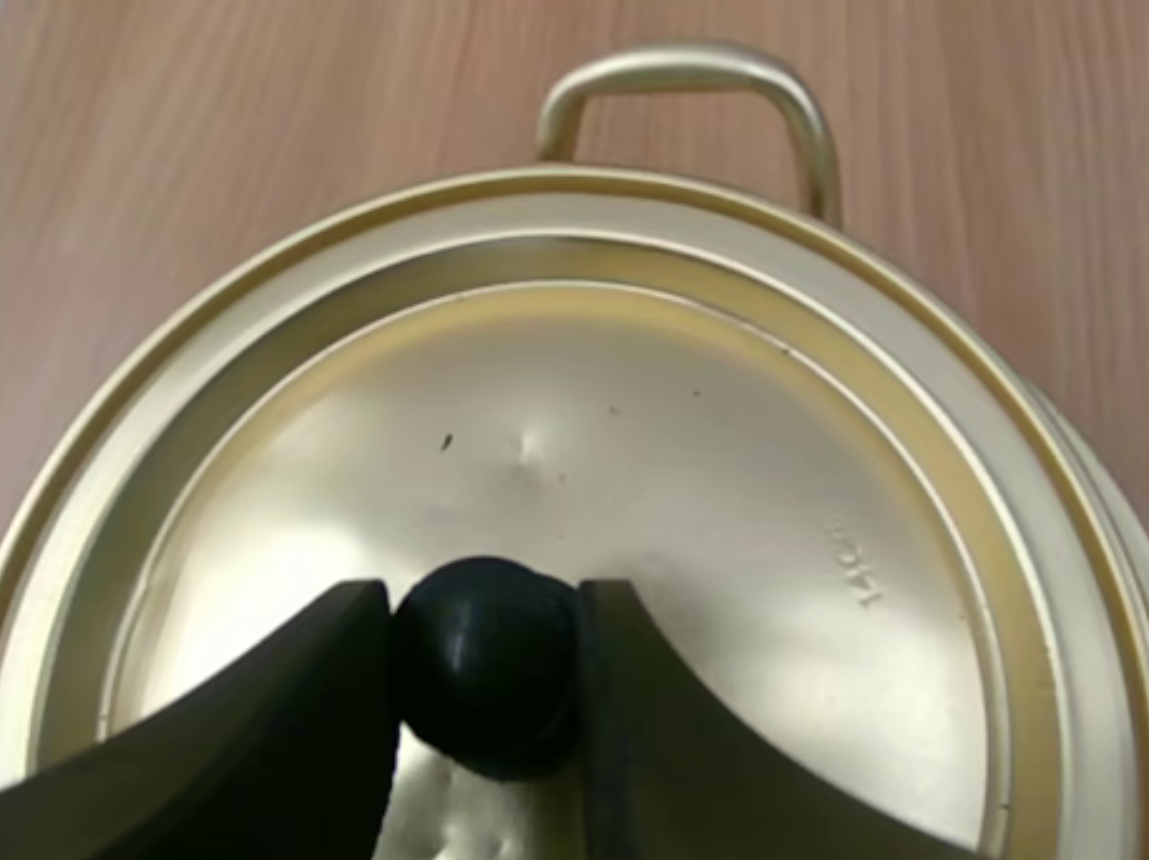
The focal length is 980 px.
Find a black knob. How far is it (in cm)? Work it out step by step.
Pixel: (486, 657)
Edges: (485, 556), (485, 775)
Apparent size = 775 - 556 = 219 px
Real size ≈ 2.7 cm
Depth = focal length * real size / apparent size = 980 * 2.7 / 219 = 12.1 cm
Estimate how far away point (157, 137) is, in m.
0.295
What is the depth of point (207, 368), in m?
0.158
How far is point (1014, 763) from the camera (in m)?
0.131
